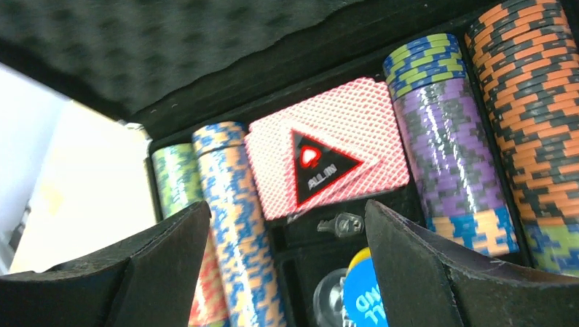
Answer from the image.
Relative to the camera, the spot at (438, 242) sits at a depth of 0.09 meters.
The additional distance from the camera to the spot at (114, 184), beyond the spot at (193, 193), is 0.10 meters.
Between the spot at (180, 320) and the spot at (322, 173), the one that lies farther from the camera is the spot at (322, 173).
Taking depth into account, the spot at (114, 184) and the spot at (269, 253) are 0.21 meters apart.
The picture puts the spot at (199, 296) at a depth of 0.23 meters.
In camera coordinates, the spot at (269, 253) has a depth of 0.22 meters.
